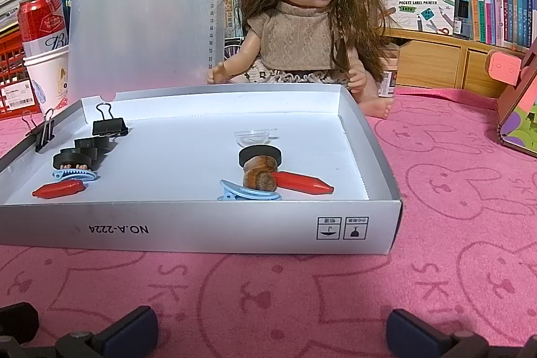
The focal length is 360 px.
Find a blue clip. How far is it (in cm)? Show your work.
Pixel: (231, 190)
Opposite edges: (222, 190), (281, 198)
Span in pixels = sqrt((281 - 222)**2 + (198 - 190)**2) = 60 px
Physical span ~ 3.6 cm
Depth = focal length * physical span / span in pixels = 360 * 3.6 / 60 = 21.6 cm
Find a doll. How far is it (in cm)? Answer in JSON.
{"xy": [312, 15], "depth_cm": 35.6}
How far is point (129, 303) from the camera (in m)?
0.17
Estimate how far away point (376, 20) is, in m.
0.37
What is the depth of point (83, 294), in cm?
16.8
